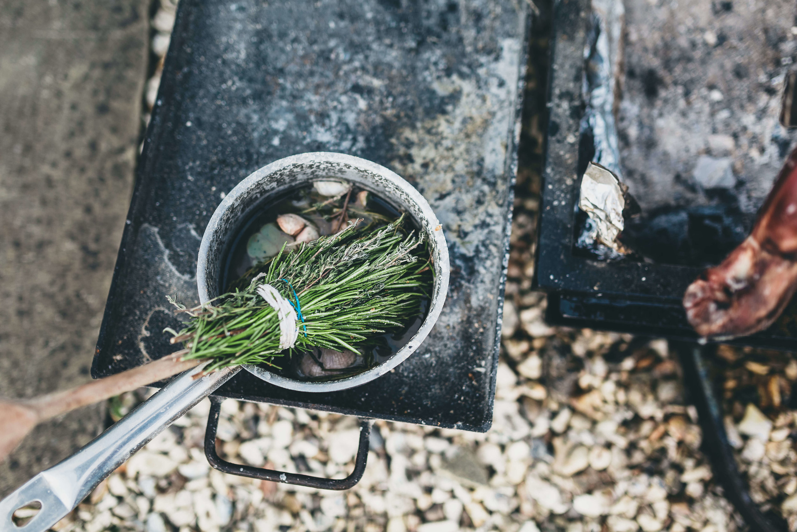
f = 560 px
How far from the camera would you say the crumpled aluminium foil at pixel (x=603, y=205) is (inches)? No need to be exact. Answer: Around 18 in
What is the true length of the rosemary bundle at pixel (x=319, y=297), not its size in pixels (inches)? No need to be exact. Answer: Around 7 in
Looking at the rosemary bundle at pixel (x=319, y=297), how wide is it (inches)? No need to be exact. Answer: Around 3 in
